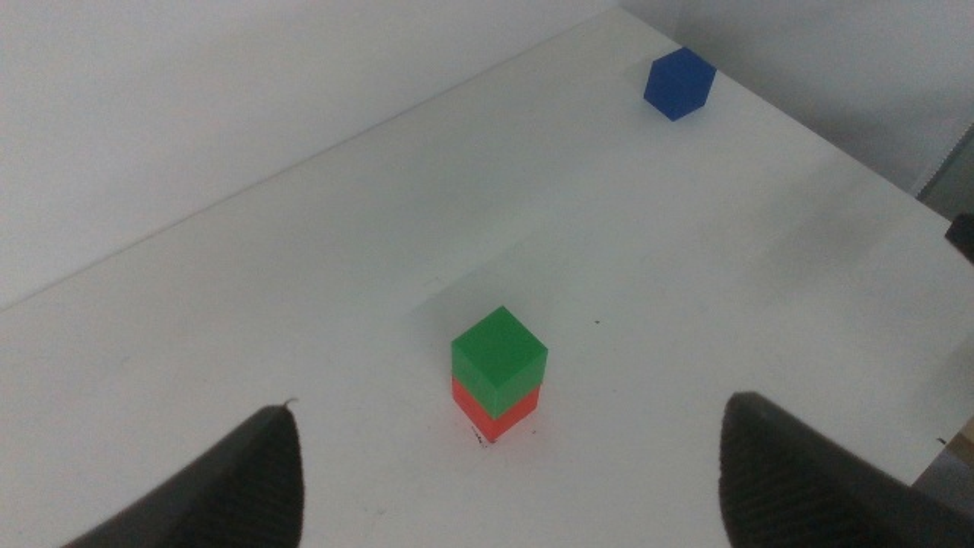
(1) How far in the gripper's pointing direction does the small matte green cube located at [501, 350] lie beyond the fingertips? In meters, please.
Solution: 0.334 meters.
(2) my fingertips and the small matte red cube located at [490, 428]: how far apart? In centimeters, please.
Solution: 42.7 centimeters.
